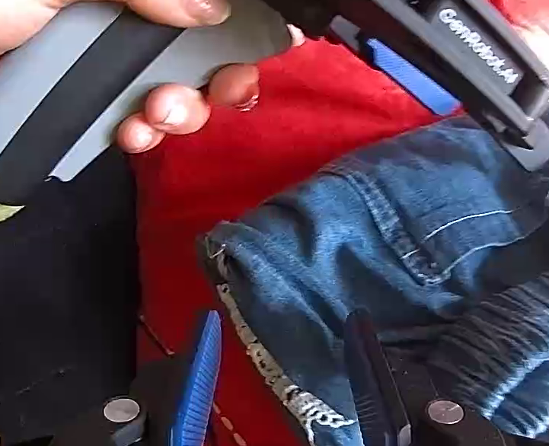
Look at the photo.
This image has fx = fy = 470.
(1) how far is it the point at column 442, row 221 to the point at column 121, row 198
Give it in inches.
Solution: Approximately 7.0 inches.
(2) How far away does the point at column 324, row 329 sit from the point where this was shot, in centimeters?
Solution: Approximately 14.1 centimeters.
